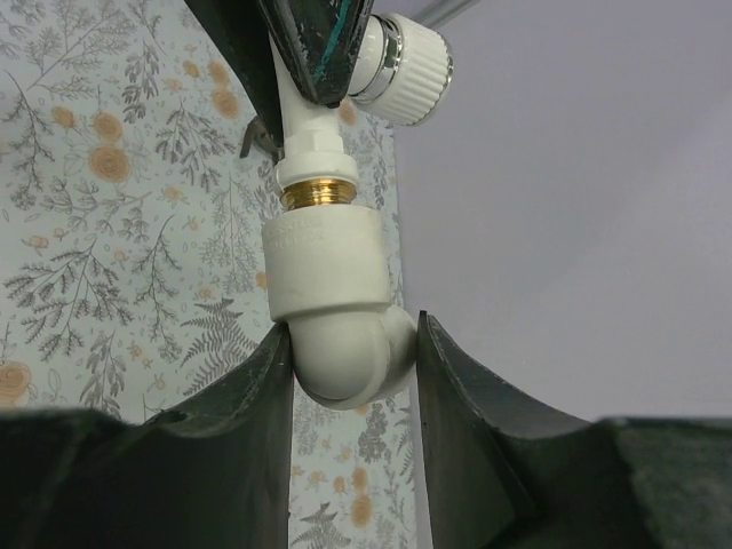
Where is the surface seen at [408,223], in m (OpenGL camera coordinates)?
(0.079, 0.092, -0.791)

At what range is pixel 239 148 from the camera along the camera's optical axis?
57.6 cm

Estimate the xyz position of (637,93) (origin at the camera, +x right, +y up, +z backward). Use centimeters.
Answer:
(34.7, 23.2, -56.3)

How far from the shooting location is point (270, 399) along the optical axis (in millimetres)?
92

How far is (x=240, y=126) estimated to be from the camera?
0.58 metres

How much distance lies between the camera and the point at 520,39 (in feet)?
2.25

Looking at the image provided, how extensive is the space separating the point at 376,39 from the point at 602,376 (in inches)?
20.95

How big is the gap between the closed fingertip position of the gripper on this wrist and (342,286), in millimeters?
34

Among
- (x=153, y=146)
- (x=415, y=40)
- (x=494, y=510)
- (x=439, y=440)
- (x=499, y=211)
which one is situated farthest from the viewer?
(x=499, y=211)

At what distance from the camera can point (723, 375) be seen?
471 mm

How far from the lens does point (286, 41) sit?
5.10 inches

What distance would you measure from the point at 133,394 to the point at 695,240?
0.62m

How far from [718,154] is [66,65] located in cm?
70.1

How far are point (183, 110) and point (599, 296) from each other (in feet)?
1.83

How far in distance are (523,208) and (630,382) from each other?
0.27m

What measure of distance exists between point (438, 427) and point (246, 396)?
4.3 cm

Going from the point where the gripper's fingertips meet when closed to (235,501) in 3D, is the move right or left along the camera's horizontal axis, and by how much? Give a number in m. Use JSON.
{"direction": "left", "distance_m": 0.017}

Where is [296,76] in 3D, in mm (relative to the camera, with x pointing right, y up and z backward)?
(-20, 60, -133)

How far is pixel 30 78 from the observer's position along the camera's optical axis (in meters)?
0.41

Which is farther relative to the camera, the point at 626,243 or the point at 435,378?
the point at 626,243

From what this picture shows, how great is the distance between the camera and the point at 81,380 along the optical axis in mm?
397

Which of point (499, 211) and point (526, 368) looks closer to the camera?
point (526, 368)

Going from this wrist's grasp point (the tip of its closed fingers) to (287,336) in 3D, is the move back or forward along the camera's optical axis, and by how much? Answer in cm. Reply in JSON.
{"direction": "back", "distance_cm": 2.2}

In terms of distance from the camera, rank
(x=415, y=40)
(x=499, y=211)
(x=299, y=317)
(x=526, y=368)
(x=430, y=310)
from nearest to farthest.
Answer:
(x=299, y=317), (x=415, y=40), (x=526, y=368), (x=499, y=211), (x=430, y=310)

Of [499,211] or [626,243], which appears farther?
[499,211]

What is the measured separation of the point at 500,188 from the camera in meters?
0.68

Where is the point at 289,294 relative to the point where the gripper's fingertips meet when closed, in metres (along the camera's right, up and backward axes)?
(-0.018, 0.013, 0.027)
